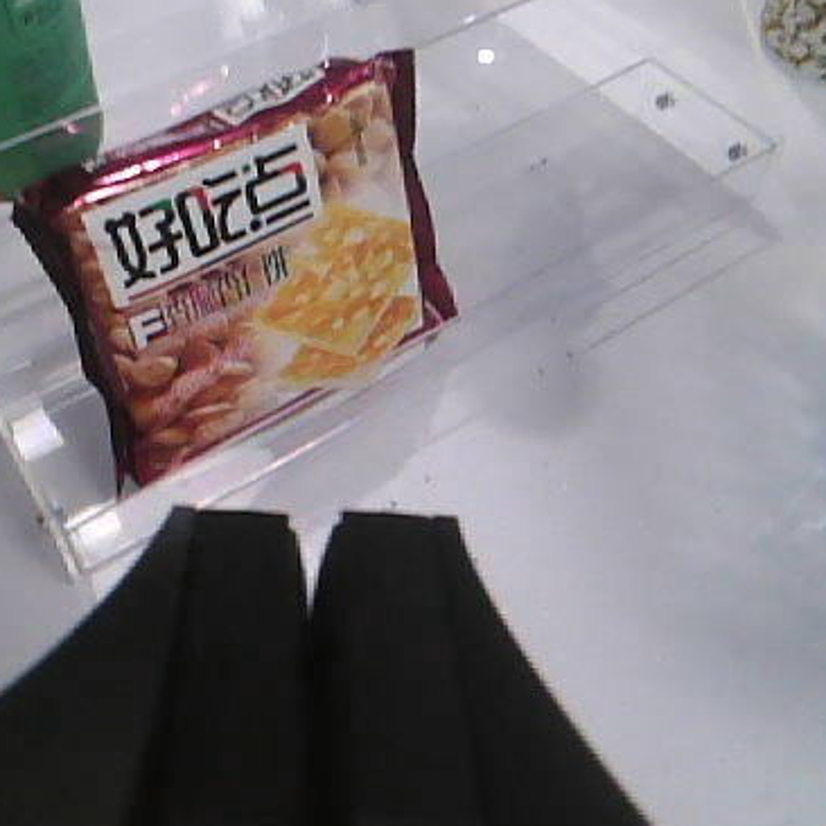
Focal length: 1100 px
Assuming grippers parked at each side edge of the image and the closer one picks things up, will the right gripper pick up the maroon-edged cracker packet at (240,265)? no
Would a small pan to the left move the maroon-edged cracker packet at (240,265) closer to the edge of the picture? no
